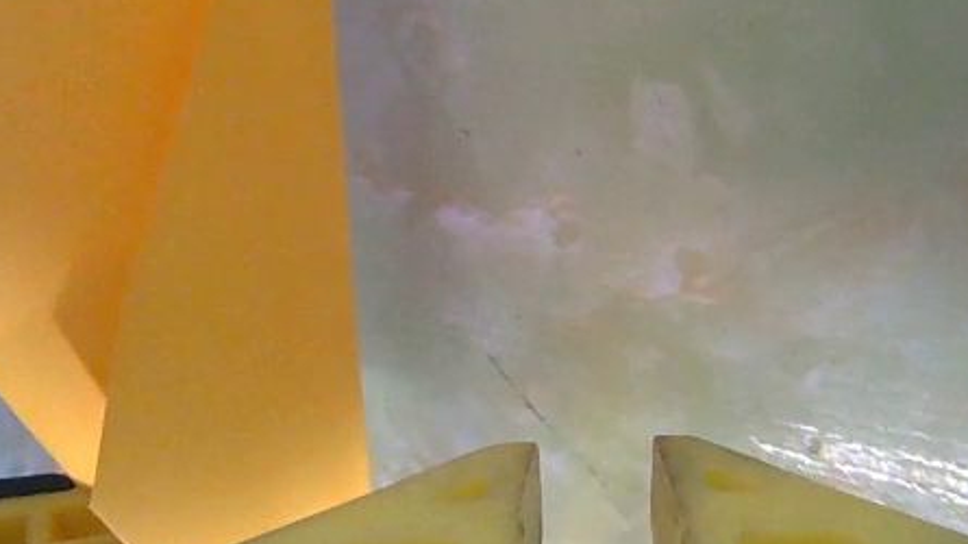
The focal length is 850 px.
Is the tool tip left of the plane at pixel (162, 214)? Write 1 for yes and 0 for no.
0

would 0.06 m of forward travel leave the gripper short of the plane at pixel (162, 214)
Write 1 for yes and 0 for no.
0

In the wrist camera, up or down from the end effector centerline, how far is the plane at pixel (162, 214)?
Looks like 0.013 m up.

